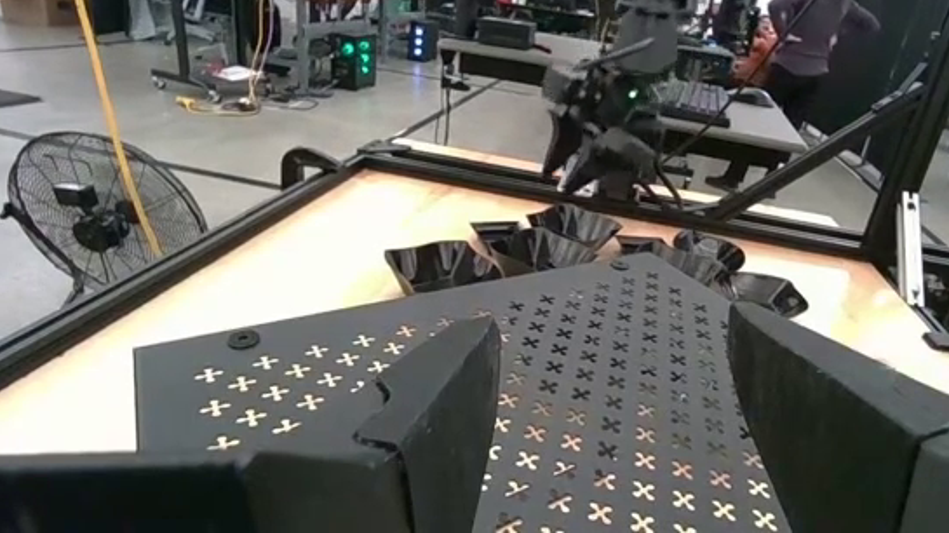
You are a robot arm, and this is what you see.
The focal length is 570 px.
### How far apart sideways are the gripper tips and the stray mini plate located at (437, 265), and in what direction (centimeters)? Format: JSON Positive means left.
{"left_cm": 12.4}

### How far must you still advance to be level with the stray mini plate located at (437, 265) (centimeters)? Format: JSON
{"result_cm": 39.2}

